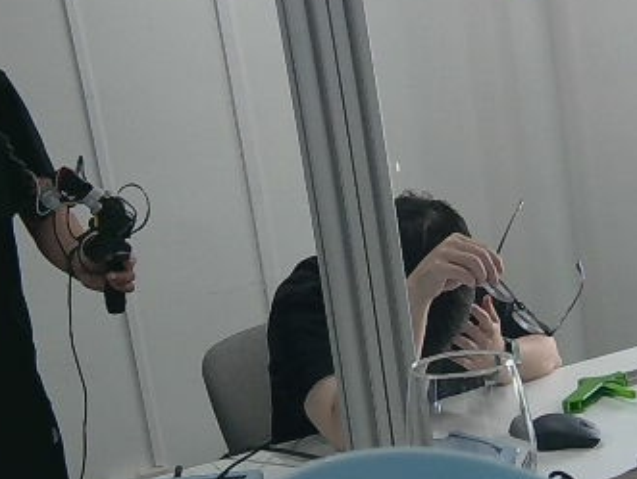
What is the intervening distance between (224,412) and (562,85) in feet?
4.91

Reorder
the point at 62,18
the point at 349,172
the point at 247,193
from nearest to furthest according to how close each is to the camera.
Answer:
the point at 349,172
the point at 62,18
the point at 247,193

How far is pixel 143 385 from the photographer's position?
8.321 ft

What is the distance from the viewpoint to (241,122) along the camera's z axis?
2.63 meters

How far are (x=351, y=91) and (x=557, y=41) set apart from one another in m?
2.08

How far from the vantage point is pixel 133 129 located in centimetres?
252.3

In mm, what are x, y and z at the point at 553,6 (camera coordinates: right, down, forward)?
(667, -659, 2589)

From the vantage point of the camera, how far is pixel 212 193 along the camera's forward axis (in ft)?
8.56

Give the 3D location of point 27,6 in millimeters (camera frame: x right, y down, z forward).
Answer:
(-757, -604, 2416)

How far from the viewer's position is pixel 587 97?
2538 mm

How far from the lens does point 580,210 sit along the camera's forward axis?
2617mm

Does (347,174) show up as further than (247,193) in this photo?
No

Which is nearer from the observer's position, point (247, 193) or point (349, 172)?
point (349, 172)

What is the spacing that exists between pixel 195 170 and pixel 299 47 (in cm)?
194.8

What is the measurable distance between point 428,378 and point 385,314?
0.608 ft

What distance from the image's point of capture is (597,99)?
2.52 metres

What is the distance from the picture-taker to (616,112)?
8.095ft

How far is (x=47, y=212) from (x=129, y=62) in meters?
1.36

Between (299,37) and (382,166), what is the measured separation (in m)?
0.11

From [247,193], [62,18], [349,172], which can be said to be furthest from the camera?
[247,193]

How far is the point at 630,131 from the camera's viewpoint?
2.44m

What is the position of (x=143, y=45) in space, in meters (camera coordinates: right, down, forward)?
(-0.480, -0.531, 2.527)
